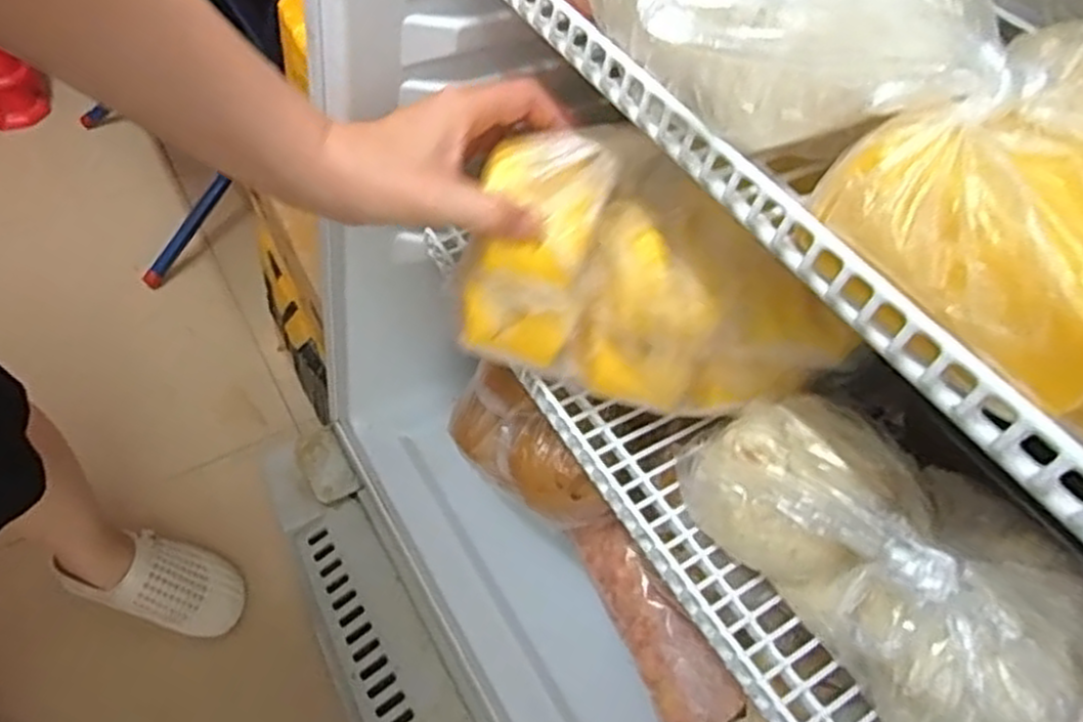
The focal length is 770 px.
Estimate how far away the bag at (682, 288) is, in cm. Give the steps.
Opposite edges: (484, 237), (846, 360)
Real span: about 19.2 cm
Apparent span = sqrt((846 - 484)^2 + (360 - 237)^2) = 382 px
Distance from the camera = focal length * real span / apparent span = 770 * 19.2 / 382 = 38.7 cm
